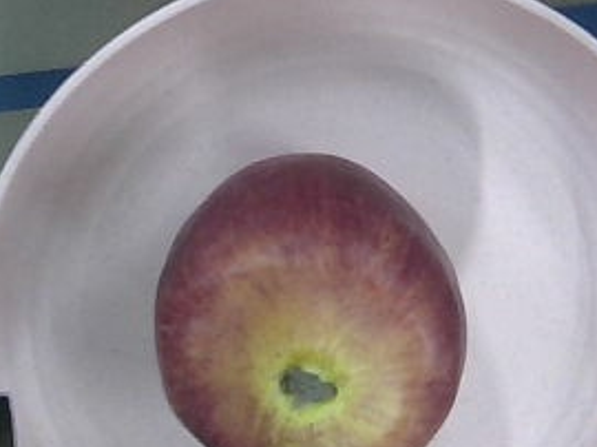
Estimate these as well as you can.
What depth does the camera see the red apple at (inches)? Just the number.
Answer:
8.5
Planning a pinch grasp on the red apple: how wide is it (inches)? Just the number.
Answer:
2.8
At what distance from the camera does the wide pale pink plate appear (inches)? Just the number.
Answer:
10.9
